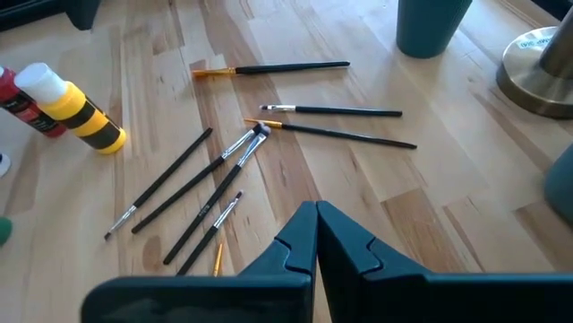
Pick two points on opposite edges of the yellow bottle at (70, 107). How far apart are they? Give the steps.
Physical span ≈ 3.2 cm
Edges: (60, 121), (83, 93)
Span in pixels = √((83 - 60)² + (121 - 93)²) = 36 px
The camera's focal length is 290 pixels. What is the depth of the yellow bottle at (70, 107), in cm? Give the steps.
Depth = focal length × physical span / span in pixels = 290 × 3.2 / 36 = 25.8 cm
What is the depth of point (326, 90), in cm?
31.1
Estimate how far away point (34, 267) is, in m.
0.254
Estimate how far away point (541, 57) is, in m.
0.264
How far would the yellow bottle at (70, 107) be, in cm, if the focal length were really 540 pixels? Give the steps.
Depth = focal length × physical span / span in pixels = 540 × 3.2 / 36 = 48.0 cm
